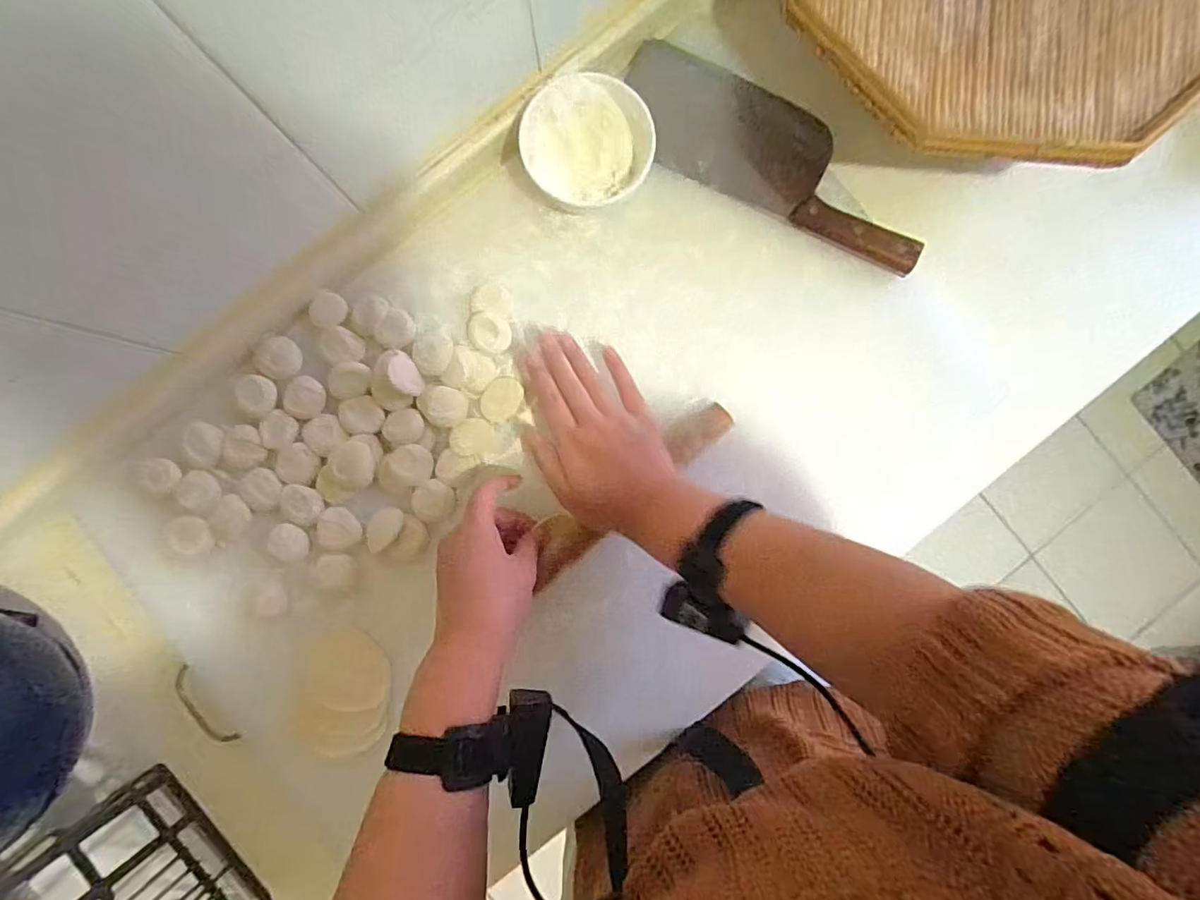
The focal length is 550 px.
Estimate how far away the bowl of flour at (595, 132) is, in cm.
49.3
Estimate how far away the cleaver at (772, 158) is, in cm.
51.1
